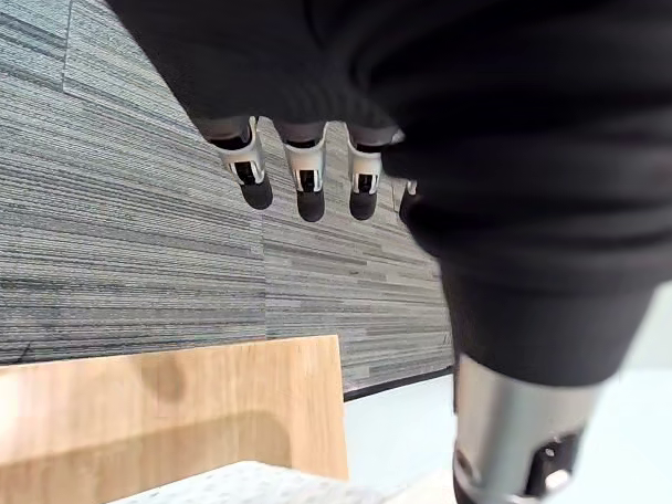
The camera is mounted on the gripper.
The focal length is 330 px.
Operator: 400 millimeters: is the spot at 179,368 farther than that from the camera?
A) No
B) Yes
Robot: A
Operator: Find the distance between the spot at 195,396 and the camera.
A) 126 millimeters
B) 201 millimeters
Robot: B
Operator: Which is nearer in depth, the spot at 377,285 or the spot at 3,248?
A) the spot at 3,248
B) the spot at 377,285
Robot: A
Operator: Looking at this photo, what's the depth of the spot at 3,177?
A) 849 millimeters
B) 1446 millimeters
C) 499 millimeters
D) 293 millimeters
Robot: C
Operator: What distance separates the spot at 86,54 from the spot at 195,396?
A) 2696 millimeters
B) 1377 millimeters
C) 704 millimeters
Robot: C
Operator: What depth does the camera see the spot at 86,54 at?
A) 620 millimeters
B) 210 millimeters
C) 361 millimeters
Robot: A
